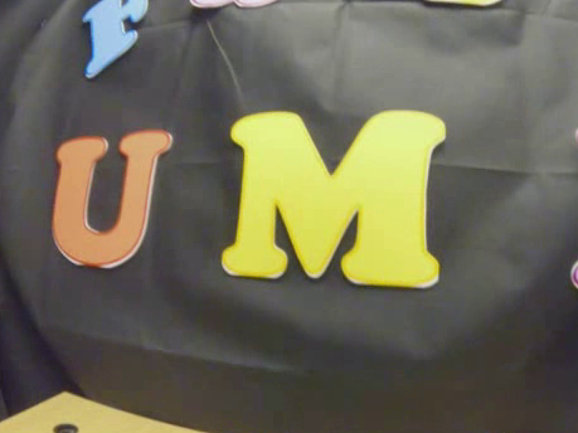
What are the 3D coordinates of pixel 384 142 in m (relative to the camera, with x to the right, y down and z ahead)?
(0.148, -0.137, 0.630)

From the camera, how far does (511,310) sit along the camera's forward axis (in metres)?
0.524

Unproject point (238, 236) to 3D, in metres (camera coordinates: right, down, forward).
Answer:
(-0.083, 0.034, 0.662)

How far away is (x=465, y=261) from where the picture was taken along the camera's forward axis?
1.834ft

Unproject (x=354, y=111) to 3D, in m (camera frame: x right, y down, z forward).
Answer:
(0.102, -0.204, 0.660)

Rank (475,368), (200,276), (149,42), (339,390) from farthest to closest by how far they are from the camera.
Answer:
(149,42), (200,276), (339,390), (475,368)

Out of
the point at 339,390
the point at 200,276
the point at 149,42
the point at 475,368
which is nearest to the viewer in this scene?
the point at 475,368

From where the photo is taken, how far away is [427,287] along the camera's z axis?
56.8cm

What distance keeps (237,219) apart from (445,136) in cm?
37.0

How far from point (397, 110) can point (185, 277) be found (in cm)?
47.5

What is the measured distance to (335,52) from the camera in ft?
2.298

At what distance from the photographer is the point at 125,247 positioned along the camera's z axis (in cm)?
71.5

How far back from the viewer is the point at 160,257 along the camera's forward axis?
0.693m

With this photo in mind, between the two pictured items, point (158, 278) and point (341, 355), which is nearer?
point (341, 355)

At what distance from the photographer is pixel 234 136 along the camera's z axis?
70.0 cm

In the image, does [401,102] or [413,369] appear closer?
[413,369]

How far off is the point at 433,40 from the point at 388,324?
58.3 centimetres

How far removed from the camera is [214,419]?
655 millimetres

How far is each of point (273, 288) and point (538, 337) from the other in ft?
1.416

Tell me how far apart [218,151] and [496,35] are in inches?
22.47

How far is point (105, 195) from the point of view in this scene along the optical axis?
2.462ft

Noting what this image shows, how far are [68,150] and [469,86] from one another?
0.822 metres

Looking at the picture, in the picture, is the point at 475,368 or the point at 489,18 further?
the point at 489,18
